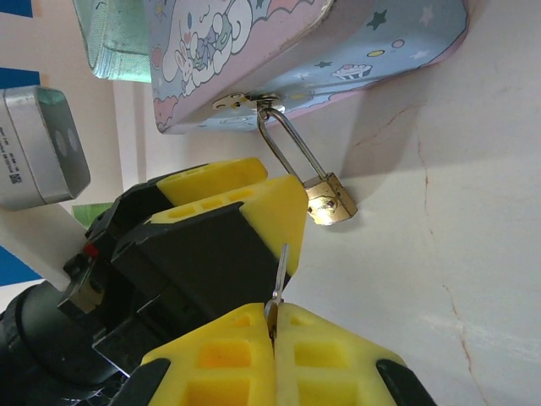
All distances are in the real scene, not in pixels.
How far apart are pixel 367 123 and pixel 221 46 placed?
0.270 feet

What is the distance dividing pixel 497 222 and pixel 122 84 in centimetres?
66.1

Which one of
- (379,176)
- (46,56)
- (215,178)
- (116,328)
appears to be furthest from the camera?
(46,56)

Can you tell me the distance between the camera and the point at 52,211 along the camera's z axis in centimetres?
15.6

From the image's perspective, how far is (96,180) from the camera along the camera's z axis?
2.319 feet

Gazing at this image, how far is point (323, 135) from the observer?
201mm

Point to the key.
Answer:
(279,272)

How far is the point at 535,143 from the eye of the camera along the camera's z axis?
0.116 meters

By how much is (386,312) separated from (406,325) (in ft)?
0.039

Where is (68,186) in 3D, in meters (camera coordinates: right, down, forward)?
(-0.080, -0.007, 0.131)

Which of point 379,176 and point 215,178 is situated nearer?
point 379,176

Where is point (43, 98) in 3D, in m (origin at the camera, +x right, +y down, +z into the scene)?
(-0.085, -0.040, 0.125)

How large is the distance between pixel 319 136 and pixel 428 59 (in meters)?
0.077

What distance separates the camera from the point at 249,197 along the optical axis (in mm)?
128

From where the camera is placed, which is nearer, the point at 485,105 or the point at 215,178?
the point at 485,105

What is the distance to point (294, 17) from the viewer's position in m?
0.105

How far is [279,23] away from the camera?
0.366 feet

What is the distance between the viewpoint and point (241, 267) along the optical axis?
0.398 ft
